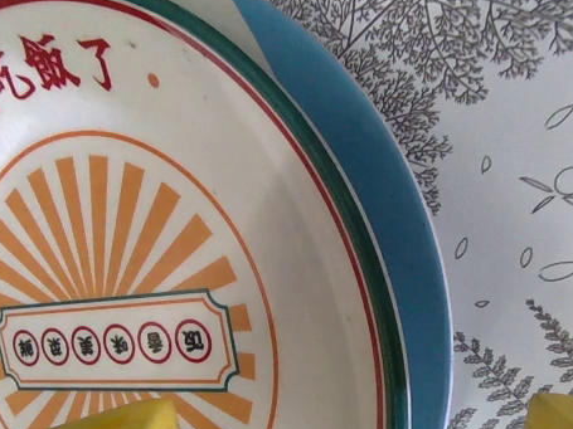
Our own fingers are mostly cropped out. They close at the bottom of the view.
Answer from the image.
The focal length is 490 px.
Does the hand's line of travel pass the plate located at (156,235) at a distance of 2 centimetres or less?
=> No.
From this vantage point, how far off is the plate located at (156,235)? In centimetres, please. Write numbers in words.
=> Fourteen centimetres.
